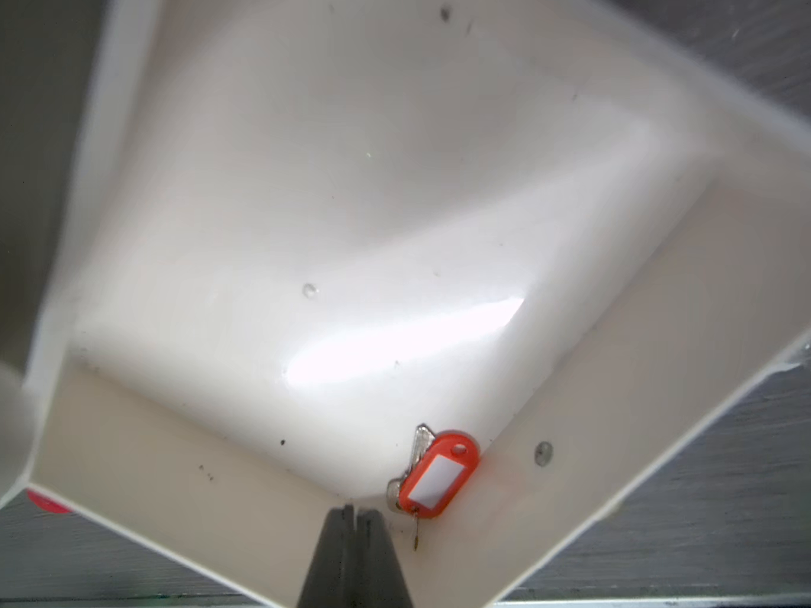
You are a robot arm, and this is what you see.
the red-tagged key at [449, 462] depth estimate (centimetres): 17.7
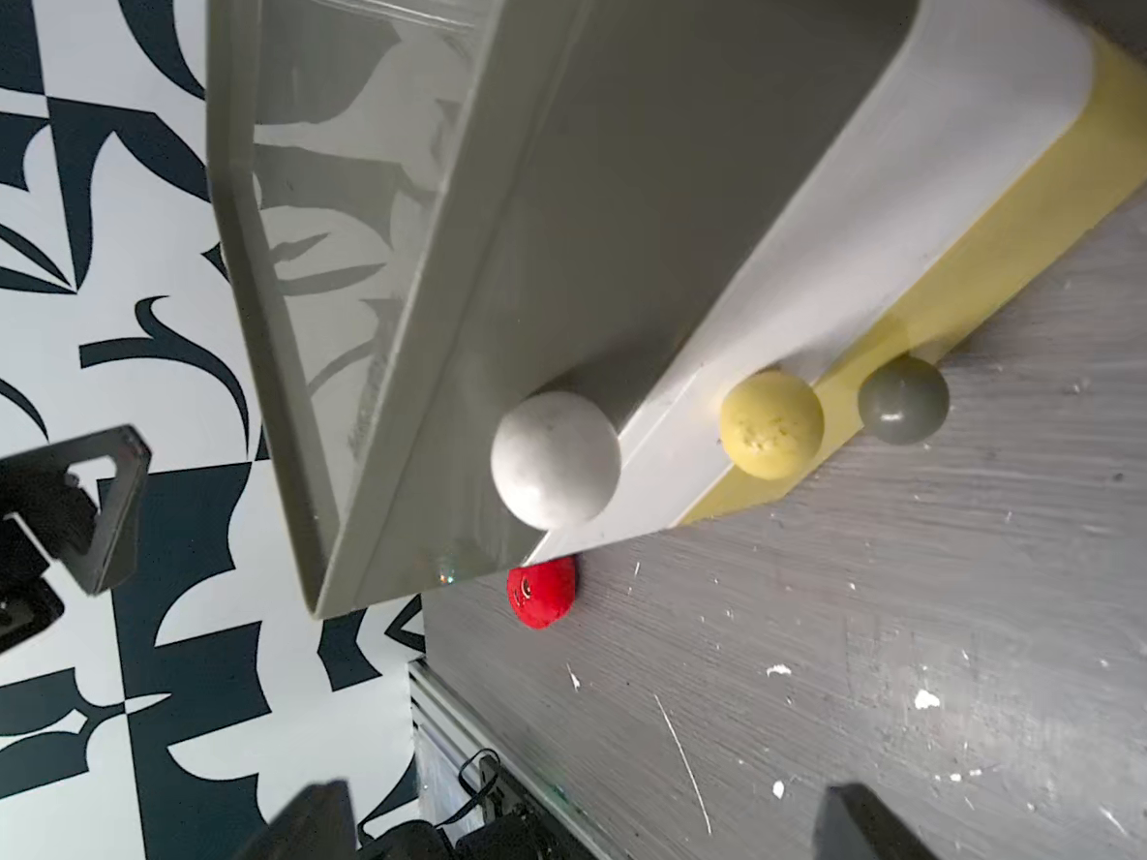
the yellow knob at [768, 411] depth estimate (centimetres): 17.8
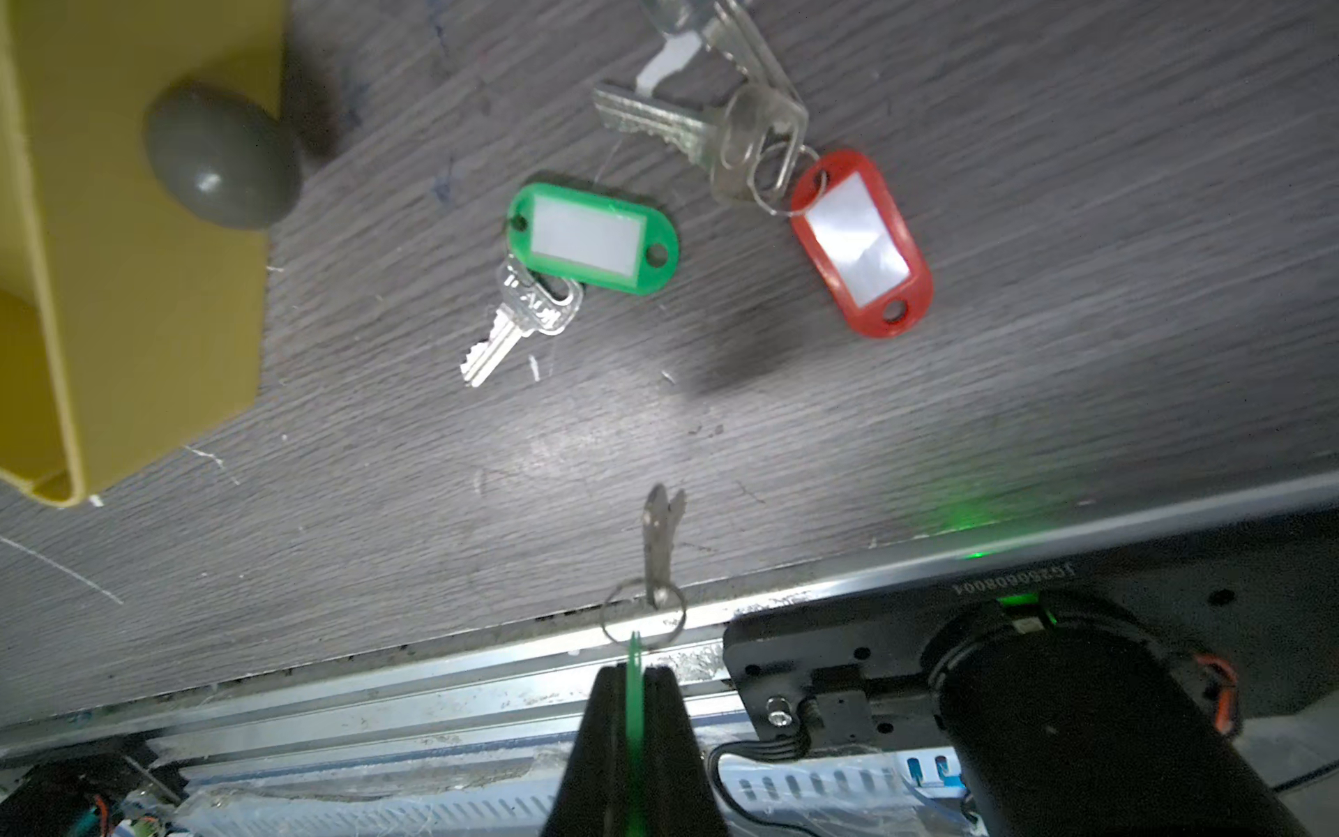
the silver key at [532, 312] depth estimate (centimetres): 14.5
